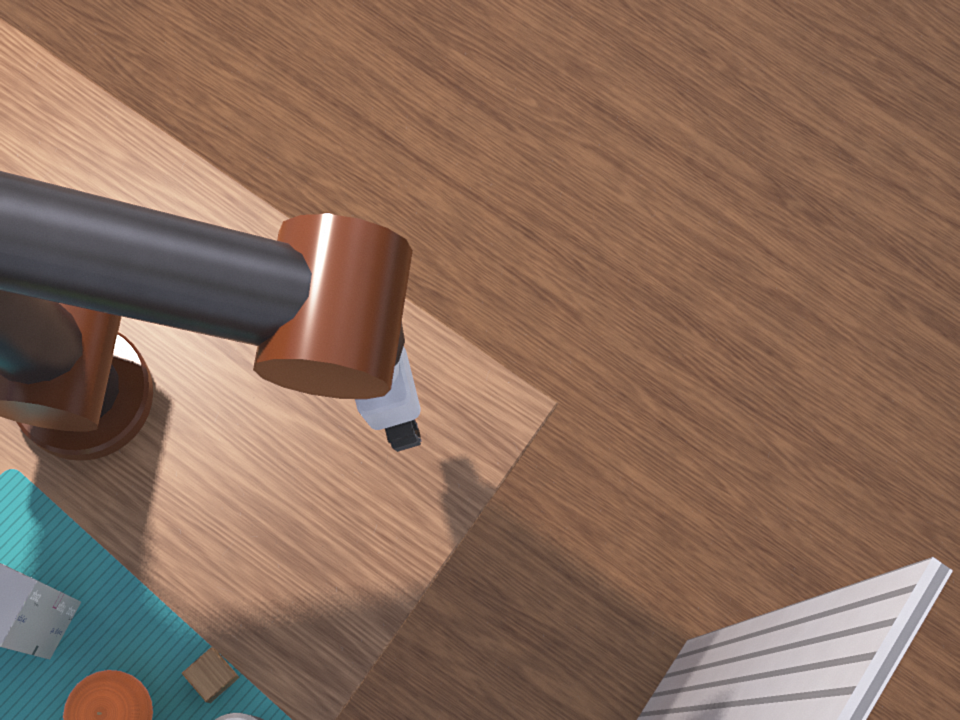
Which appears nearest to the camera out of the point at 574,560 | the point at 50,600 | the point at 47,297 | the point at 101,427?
the point at 47,297

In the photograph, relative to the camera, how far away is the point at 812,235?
227.8 cm

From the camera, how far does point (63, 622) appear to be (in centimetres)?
129.2

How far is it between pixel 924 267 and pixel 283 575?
1.376 meters

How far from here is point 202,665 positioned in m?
1.280

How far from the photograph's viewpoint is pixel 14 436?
1.363m

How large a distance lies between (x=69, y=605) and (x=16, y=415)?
192 millimetres

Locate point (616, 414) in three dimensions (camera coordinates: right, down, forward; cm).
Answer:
(21.9, 8.7, 216.8)

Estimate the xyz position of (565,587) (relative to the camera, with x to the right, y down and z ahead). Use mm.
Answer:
(132, 351, 2086)

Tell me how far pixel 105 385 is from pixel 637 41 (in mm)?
1399

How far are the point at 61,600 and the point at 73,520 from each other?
0.113 meters

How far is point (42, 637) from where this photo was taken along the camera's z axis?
1.245 m

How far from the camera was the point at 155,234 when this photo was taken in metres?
0.944

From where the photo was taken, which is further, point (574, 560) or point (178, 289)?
point (574, 560)

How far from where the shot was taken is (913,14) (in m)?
2.409

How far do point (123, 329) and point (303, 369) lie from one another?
47.1 centimetres

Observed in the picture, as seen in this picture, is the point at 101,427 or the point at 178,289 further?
the point at 101,427

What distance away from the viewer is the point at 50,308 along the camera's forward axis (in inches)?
44.78

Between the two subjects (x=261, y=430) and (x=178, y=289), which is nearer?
(x=178, y=289)

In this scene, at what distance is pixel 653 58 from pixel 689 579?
0.898 meters

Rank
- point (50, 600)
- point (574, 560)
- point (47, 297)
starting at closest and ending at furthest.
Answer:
point (47, 297)
point (50, 600)
point (574, 560)

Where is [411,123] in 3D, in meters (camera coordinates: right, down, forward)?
(-0.115, -0.399, 2.281)

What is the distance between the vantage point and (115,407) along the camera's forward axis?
4.407 feet
